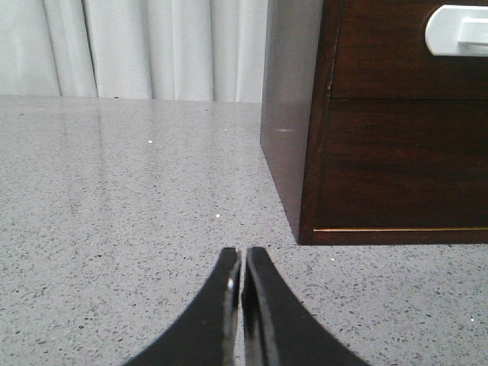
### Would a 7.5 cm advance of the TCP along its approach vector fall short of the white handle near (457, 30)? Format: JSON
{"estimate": true}

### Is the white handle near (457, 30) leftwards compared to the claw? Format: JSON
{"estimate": false}

